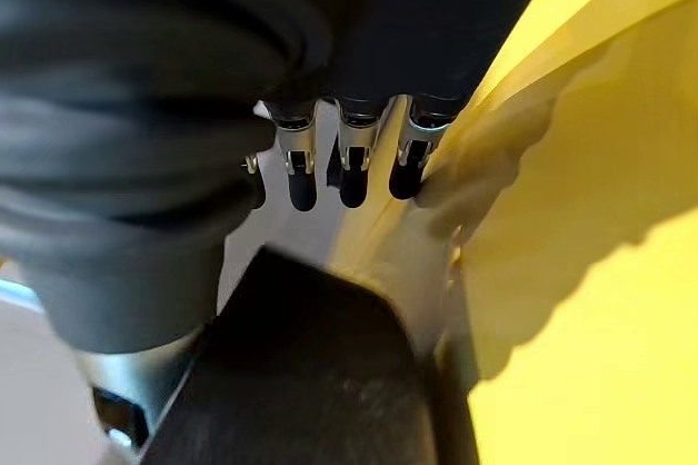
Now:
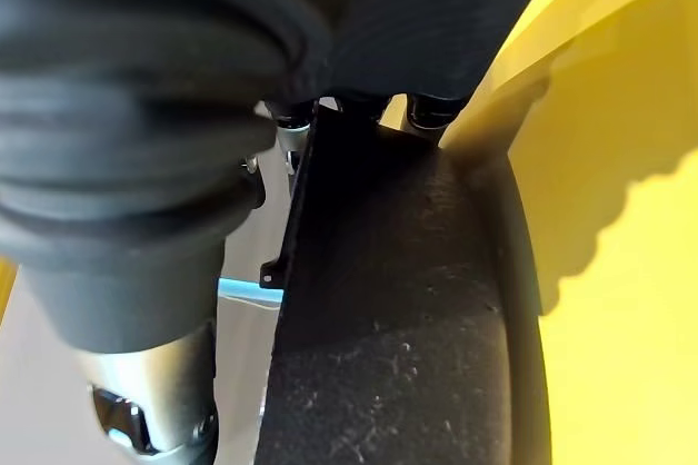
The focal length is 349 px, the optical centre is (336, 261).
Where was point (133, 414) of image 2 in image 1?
on the gripper
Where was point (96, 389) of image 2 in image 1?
on the gripper
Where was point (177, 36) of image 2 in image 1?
on the gripper
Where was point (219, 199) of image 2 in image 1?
on the gripper
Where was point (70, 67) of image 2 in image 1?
on the gripper
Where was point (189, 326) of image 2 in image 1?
on the gripper
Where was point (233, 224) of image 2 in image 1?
on the gripper
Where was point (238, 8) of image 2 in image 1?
on the gripper
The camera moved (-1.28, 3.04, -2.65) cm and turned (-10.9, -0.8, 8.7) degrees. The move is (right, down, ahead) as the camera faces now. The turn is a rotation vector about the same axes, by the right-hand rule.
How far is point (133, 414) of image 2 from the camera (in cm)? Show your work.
In image 1: it moves with the camera, so can't triangulate
Depth ≈ 7.5 cm
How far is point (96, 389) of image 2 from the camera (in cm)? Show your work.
In image 1: it moves with the camera, so can't triangulate
Depth ≈ 7.2 cm
